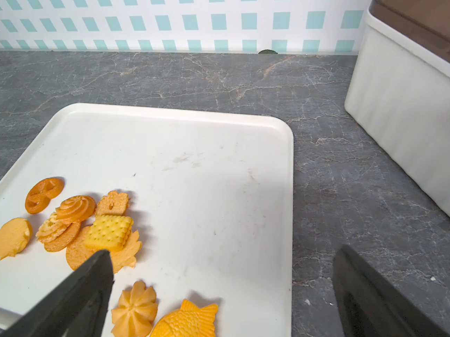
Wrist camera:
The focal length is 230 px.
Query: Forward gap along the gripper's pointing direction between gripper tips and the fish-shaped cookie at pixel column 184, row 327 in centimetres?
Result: 4.5 cm
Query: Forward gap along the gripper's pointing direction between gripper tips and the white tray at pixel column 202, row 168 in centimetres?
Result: 19.4 cm
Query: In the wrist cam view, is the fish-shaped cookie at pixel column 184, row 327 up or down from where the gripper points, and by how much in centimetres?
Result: down 13.5 cm
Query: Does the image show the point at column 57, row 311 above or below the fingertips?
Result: below
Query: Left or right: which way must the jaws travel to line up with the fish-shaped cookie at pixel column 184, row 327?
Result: left
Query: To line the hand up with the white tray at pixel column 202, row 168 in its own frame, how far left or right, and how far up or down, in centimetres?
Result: left 2.4 cm, then down 8.6 cm
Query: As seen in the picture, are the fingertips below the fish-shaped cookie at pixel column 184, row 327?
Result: no
